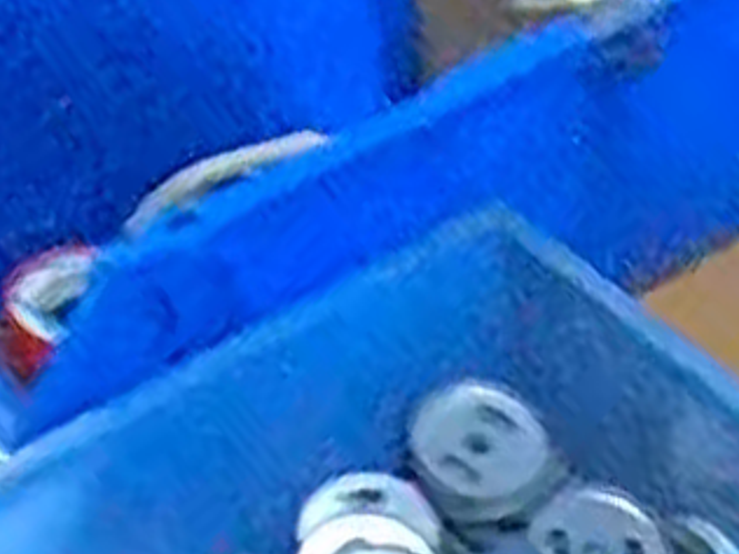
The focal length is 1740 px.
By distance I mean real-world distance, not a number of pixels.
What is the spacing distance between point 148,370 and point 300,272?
0.064 meters

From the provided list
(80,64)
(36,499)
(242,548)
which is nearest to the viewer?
(36,499)

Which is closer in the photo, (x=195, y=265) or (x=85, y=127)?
(x=195, y=265)

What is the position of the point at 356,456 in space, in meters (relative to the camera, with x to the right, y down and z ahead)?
(-0.005, 0.069, 0.663)

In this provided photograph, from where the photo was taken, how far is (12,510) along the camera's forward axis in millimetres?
583

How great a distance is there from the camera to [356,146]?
615 mm

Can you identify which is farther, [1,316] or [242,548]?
[1,316]

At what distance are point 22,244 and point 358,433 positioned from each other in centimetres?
21.9

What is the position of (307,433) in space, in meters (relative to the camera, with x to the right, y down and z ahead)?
(-0.023, 0.058, 0.647)

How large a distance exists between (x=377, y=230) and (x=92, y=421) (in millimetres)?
125

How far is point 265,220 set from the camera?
602 mm

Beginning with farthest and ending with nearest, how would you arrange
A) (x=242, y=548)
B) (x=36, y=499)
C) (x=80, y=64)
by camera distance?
(x=80, y=64), (x=242, y=548), (x=36, y=499)

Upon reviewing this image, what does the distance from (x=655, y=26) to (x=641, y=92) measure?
0.088 ft

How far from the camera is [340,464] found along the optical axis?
66.1 centimetres

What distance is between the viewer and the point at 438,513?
66.6 centimetres

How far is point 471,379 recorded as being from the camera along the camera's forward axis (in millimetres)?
675

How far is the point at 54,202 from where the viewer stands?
0.792 meters

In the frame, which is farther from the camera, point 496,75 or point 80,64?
point 80,64

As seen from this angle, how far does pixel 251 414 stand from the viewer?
0.628 meters

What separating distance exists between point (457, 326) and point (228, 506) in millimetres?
112

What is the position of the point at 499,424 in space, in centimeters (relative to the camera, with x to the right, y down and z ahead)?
(5.1, 5.7, 67.6)

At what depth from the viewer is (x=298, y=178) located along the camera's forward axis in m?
0.606

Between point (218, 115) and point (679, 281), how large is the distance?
0.233m
